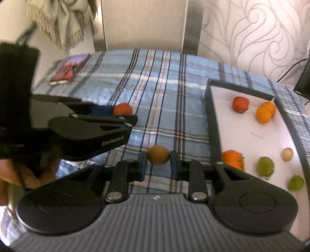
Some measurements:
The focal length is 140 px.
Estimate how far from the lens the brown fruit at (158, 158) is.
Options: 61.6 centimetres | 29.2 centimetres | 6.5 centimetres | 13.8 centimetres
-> 13.8 centimetres
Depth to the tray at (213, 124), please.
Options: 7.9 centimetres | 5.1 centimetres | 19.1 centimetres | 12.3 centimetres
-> 19.1 centimetres
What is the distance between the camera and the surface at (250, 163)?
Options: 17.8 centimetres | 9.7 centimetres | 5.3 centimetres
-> 17.8 centimetres
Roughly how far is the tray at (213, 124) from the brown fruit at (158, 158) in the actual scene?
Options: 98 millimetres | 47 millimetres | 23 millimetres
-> 98 millimetres
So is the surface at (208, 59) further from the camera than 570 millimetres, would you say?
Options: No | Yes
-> No
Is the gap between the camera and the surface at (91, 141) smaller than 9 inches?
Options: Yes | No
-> Yes
